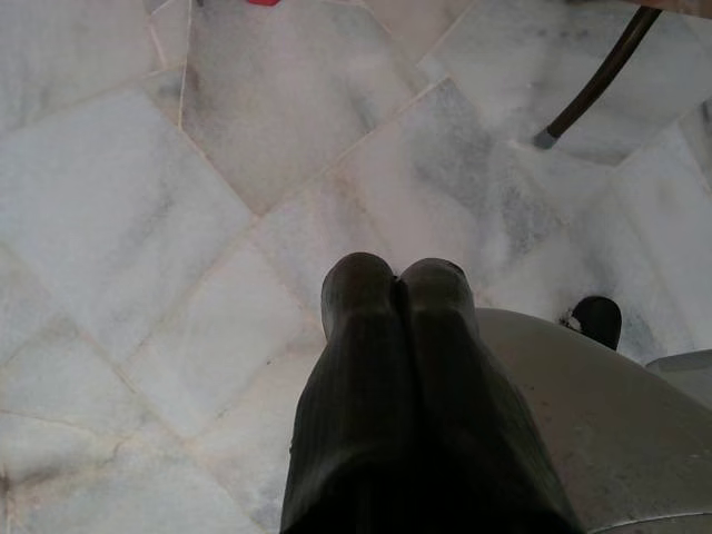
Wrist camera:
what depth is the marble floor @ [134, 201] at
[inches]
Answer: ~24.9 inches.
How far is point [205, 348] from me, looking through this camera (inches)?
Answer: ~24.8 inches.
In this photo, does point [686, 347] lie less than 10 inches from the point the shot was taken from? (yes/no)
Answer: No.
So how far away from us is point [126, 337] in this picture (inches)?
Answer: ~24.9 inches.
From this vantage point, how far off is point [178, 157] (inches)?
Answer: ~25.0 inches.
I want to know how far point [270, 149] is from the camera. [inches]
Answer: ~25.0 inches.
